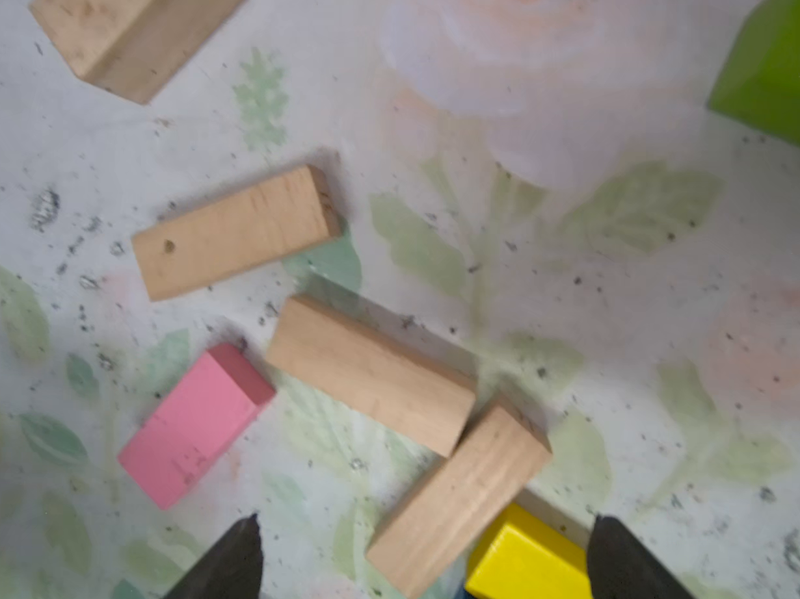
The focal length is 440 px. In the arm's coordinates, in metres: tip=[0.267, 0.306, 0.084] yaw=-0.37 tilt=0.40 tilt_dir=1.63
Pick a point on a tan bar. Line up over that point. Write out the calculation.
Tan bar: pixel (459, 497)
Where the gripper would land: (452, 426)
Error right in the image: about 0.003 m
Error up in the image: about -0.024 m
Image right, in the arm's axes = (cos(yaw), sin(yaw)) = (cos(-0.37), sin(-0.37)) = (0.932, -0.362)
Image up, in the arm's axes = (-sin(yaw), cos(yaw)) = (0.362, 0.932)
Move = error right * image right + error up * image up = 0.003 * (0.932, -0.362) + (-0.024) * (0.362, 0.932) = (-0.006, -0.023) m
New position = tip + move = (0.267, 0.306) + (-0.006, -0.023) = (0.261, 0.283) m
Length of the move = sqrt((-0.006)^2 + (-0.023)^2) = 0.024 m
Already lined up (within 0.02 m)? 0.024 >= 0.02, so no
